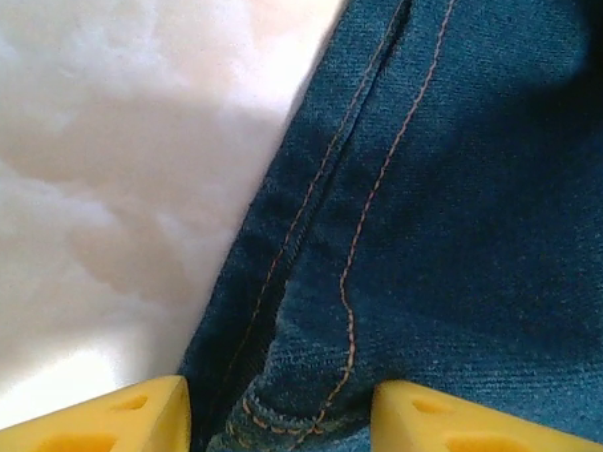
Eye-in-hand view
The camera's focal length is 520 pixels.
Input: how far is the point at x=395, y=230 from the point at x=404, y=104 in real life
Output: 3.2cm.
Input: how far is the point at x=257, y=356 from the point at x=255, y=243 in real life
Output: 2.6cm.
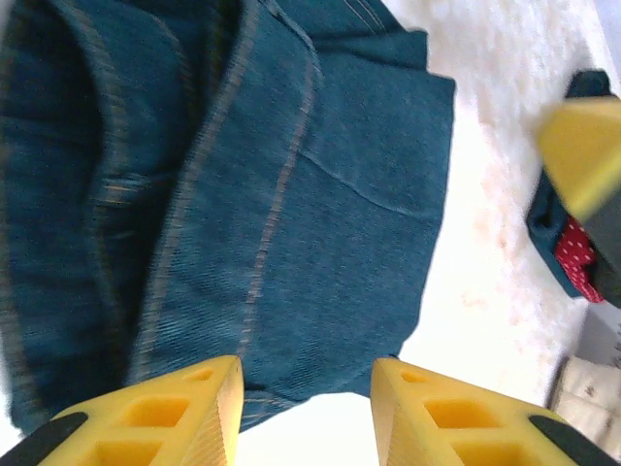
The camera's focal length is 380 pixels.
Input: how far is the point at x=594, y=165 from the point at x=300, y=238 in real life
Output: 10.8cm.
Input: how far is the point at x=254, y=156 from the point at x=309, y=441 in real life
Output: 20.7cm.
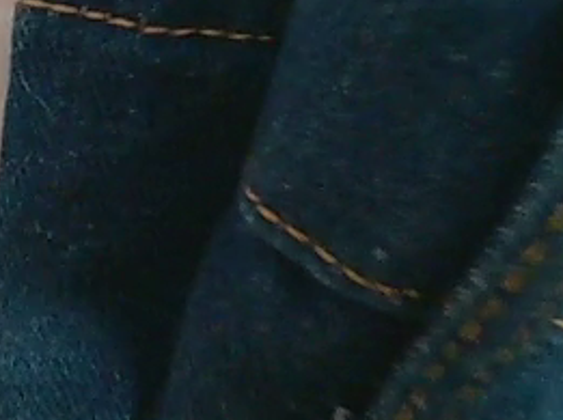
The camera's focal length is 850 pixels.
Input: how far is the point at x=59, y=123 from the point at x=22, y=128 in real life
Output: 0.4cm.
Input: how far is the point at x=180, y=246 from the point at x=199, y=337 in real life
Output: 1.3cm.
